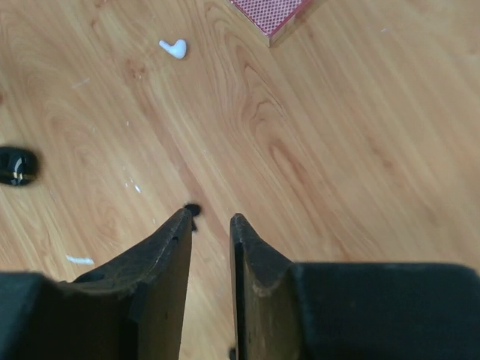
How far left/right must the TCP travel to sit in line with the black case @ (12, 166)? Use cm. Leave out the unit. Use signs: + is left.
+22.1
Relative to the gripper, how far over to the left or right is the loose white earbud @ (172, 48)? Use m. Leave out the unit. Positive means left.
+0.045
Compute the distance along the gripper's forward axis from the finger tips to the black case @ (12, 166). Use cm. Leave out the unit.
14.8
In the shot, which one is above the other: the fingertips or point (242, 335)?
the fingertips
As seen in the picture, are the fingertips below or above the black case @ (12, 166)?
below
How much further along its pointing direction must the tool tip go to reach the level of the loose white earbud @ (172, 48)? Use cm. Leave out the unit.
22.8
